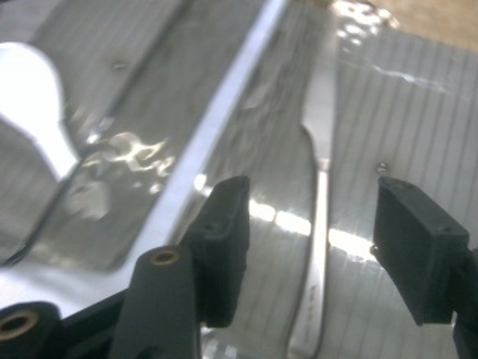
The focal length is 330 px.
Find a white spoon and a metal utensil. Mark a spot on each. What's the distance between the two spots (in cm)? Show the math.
White spoon: pixel (17, 84), depth ≈ 20.8 cm
Metal utensil: pixel (317, 121), depth ≈ 21.8 cm
Offset in the image plane ≈ 19.6 cm
Depth offset = 21.8 - 20.8 = 1.0 cm
Straight-line distance = sqrt(offset in the image plane^2 + depth offset^2) = sqrt(19.6^2 + 1.0^2) = 19.6 cm
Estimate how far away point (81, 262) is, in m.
0.155
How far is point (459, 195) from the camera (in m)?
0.201
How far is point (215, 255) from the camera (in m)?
0.070
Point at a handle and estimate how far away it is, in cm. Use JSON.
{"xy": [303, 340], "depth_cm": 17.6}
